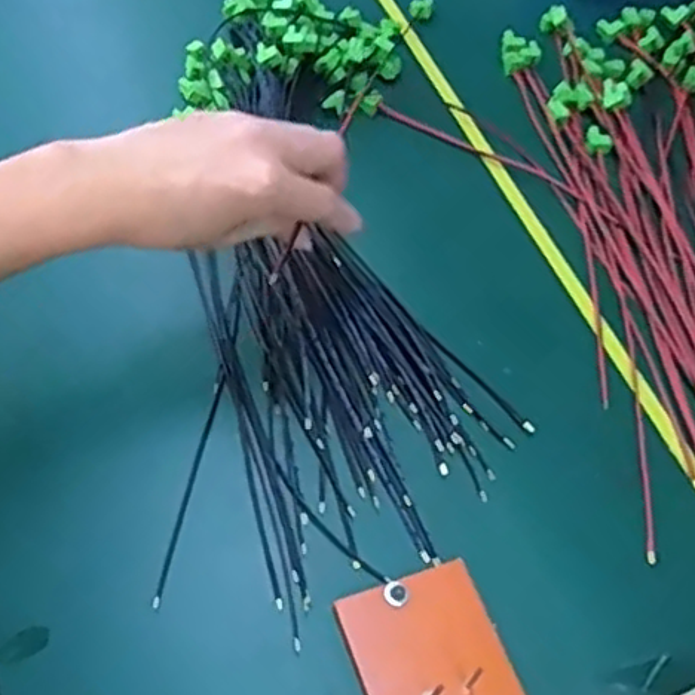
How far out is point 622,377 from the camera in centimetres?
52.6

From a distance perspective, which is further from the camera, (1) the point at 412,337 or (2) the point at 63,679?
(1) the point at 412,337

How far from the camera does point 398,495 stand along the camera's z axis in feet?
1.572

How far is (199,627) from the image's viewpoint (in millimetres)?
433

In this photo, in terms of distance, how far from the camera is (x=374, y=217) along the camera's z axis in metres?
0.578

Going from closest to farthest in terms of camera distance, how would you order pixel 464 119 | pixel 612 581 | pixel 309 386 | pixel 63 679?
pixel 63 679 → pixel 612 581 → pixel 309 386 → pixel 464 119

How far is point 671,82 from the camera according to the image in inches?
25.92

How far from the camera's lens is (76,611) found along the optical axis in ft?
1.418

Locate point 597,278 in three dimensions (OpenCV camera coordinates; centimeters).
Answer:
(15.8, -4.3, 56.5)

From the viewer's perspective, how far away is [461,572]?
45.0cm

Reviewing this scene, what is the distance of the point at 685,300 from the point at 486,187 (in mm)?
148

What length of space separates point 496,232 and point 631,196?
100 mm

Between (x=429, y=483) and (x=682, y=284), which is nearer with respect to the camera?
(x=429, y=483)

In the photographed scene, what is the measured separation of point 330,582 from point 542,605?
0.110 m

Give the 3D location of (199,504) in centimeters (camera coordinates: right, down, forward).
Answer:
(-8.1, 8.6, 46.8)

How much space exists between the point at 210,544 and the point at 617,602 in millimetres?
213

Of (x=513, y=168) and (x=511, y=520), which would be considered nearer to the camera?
(x=511, y=520)

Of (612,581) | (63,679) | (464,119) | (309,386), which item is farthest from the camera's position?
(464,119)

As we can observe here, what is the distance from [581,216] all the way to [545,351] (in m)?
0.117

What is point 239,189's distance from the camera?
1.416ft

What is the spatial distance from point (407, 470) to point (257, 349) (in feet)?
0.381

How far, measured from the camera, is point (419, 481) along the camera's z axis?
1.591 feet

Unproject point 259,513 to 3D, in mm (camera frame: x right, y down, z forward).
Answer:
(-49, 91, 468)
